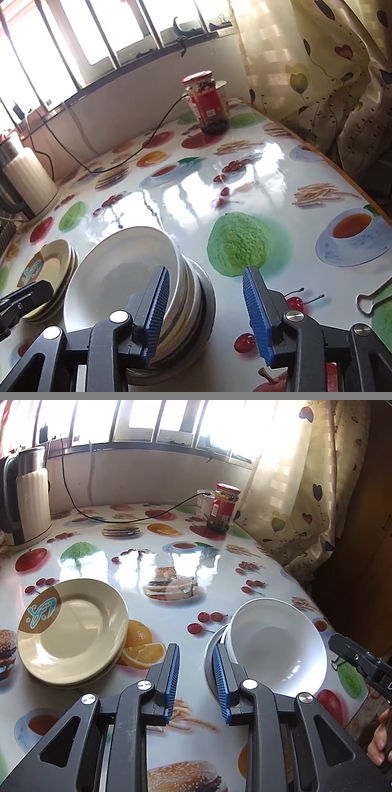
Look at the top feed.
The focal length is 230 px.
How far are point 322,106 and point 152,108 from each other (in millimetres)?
482

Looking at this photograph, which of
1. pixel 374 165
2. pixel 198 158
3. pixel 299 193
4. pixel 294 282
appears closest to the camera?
pixel 294 282

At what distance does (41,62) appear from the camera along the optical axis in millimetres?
532

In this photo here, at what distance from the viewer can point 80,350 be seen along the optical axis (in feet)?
0.19

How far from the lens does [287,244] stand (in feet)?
0.73

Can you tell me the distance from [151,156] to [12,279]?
0.43 meters

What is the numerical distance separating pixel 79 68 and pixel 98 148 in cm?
29.3

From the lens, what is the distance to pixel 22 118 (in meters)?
0.61

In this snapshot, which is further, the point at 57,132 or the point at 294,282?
the point at 57,132

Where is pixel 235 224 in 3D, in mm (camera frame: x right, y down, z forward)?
(47, 34, 272)

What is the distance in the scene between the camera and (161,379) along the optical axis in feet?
0.41

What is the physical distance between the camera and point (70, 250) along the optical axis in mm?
298

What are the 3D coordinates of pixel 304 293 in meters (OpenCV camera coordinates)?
(0.097, 0.085, 0.176)

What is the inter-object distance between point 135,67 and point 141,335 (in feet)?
2.29

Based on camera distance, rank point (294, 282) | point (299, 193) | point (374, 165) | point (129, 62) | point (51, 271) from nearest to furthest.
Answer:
point (294, 282) → point (299, 193) → point (51, 271) → point (374, 165) → point (129, 62)

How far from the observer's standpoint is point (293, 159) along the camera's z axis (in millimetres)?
323

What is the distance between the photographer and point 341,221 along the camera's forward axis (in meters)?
0.21

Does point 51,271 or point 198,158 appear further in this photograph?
point 198,158

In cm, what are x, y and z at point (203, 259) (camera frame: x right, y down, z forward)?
(0.8, 7.1, 25.0)

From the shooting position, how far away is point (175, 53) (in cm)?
58.4

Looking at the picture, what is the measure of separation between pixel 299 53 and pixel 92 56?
2.027 feet

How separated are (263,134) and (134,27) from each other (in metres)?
0.57

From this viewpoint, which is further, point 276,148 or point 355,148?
point 355,148
